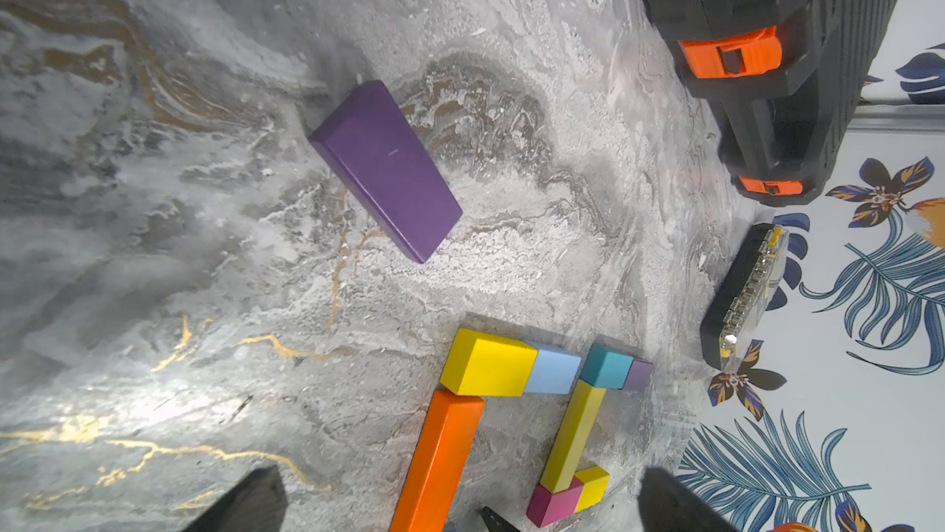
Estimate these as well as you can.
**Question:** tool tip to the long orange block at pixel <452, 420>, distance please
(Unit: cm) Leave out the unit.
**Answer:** 10.5

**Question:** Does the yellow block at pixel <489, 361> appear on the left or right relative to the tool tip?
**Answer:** right

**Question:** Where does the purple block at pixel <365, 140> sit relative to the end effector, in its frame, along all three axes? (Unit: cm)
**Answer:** 3.2 left; 6.9 up; 7.1 forward

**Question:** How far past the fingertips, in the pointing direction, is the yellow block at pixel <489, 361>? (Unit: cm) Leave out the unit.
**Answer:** 10.1

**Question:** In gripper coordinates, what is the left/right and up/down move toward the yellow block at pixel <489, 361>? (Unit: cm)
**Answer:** 1.6 right; 4.2 down

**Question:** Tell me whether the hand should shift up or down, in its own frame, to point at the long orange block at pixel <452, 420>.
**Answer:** down

